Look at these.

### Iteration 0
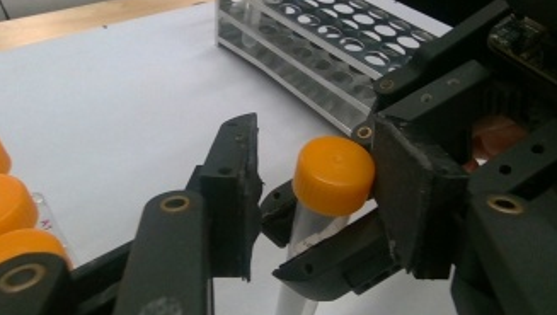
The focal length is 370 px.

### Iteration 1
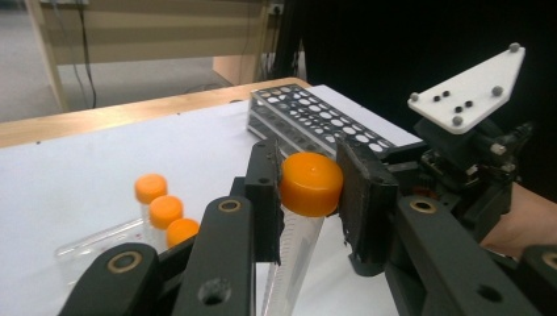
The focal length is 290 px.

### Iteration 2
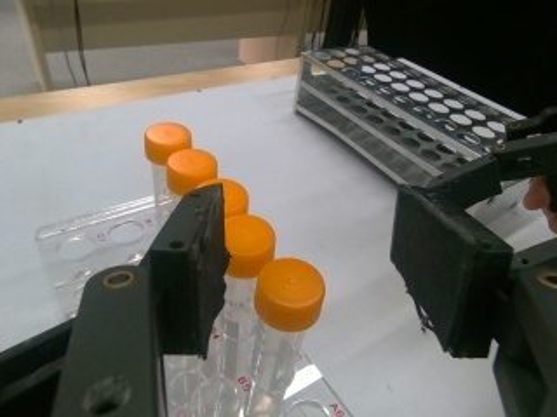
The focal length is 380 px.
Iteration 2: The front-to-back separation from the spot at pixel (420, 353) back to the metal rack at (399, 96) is 4.6 in.
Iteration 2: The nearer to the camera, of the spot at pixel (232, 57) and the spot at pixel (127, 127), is the spot at pixel (127, 127).
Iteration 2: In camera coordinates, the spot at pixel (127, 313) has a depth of 2.4 in.
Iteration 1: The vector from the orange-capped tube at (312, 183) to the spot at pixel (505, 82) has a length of 6.3 in.
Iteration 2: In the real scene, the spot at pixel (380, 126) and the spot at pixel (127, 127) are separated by 10.1 in, point to point.
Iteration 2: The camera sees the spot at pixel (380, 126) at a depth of 14.4 in.
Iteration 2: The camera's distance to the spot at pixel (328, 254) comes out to 11.4 in.
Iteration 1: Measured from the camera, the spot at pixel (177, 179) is 14.6 in away.
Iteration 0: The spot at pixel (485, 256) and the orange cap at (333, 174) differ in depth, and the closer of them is the spot at pixel (485, 256).
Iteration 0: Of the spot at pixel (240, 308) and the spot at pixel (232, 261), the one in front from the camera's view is the spot at pixel (232, 261).
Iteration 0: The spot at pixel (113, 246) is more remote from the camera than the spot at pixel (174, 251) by 6.3 in.
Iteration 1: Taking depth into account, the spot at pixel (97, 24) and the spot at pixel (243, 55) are 33.7 in apart.
